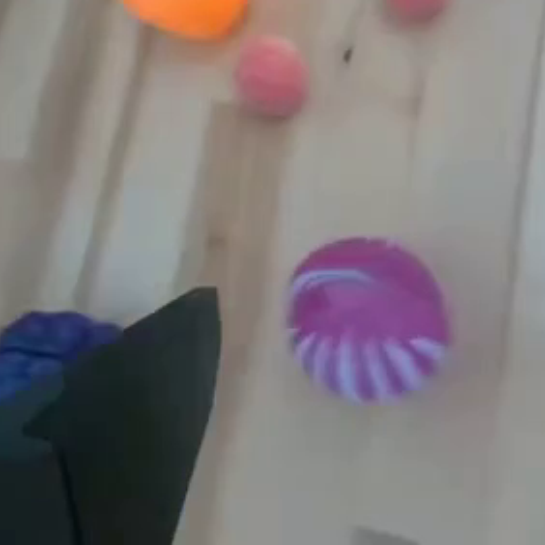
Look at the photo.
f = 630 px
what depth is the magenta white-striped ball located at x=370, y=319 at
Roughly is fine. Roughly 19 cm from the viewpoint.
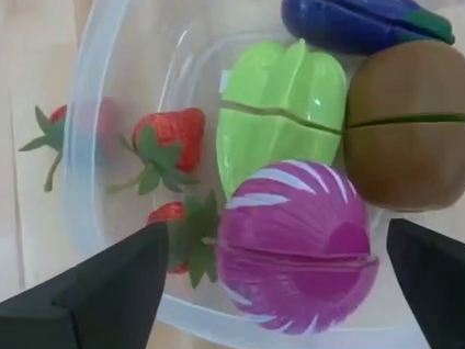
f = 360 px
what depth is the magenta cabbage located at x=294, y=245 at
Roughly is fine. Roughly 10 cm from the viewpoint.
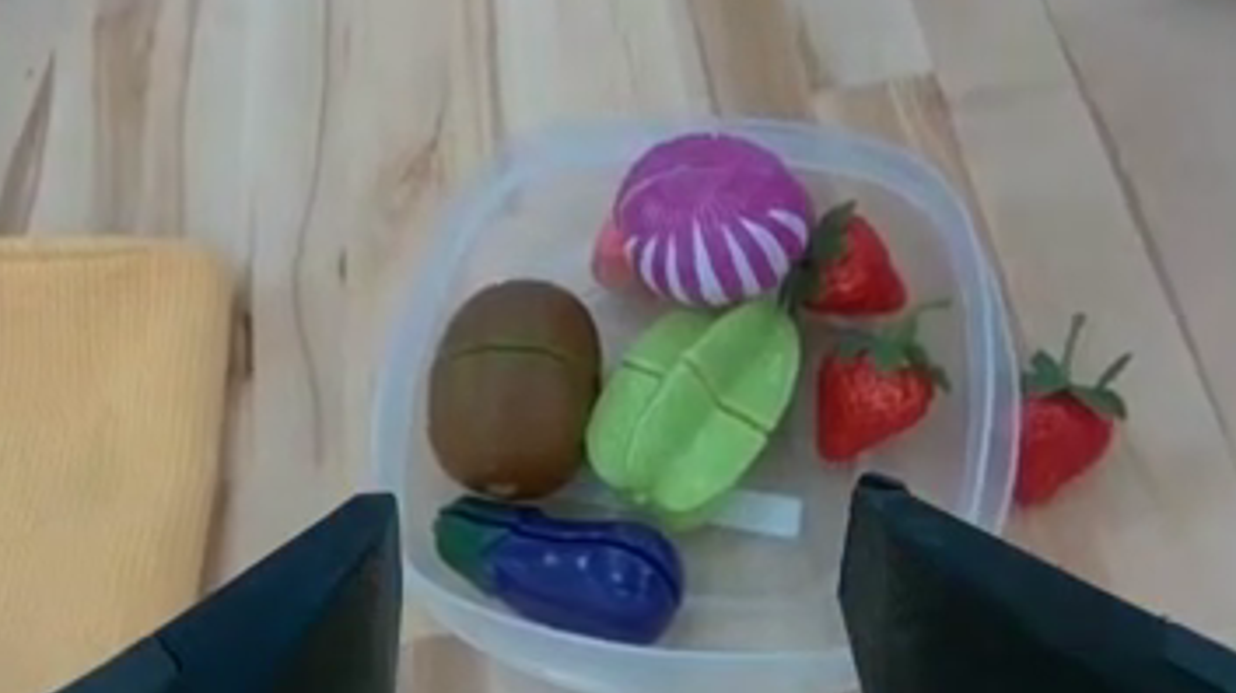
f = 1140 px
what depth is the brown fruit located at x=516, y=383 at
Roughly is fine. Roughly 32 cm from the viewpoint.
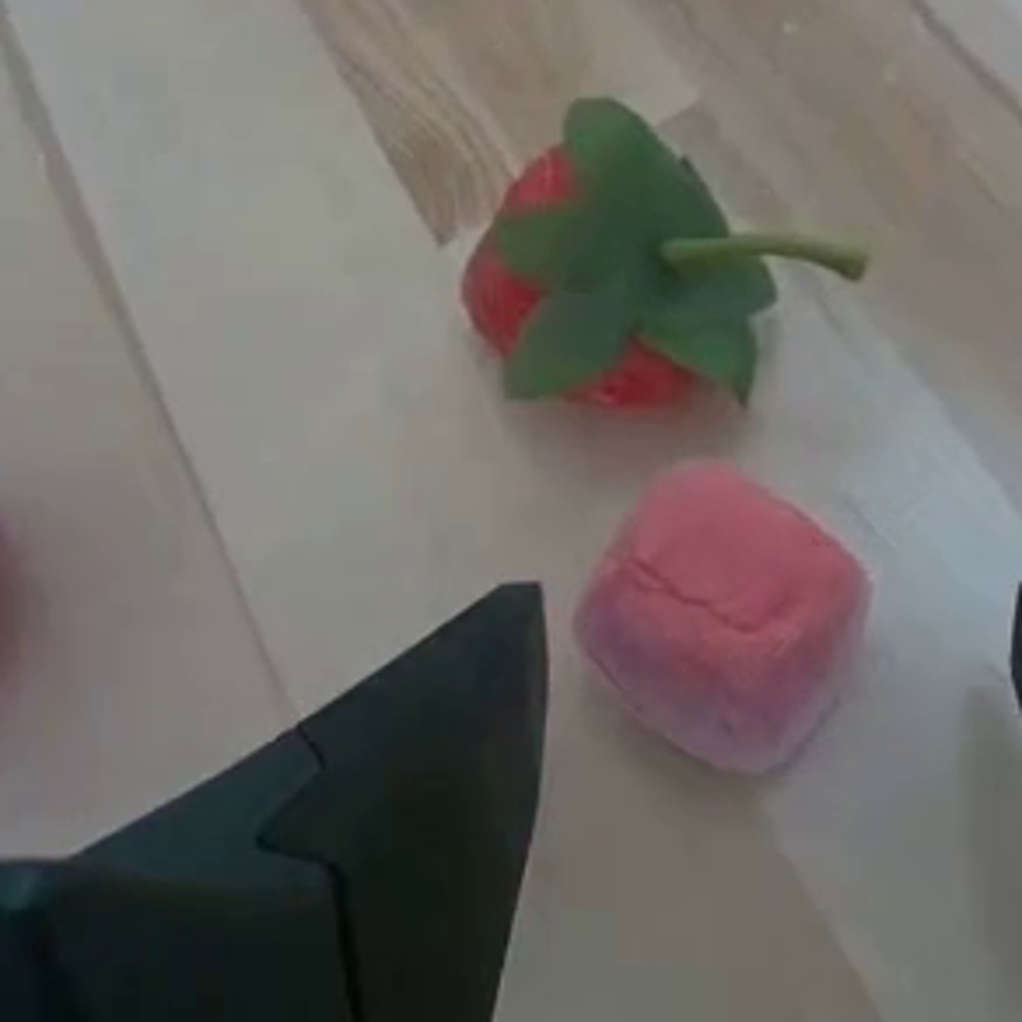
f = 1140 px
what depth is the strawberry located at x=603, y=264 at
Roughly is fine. Roughly 12 cm from the viewpoint.
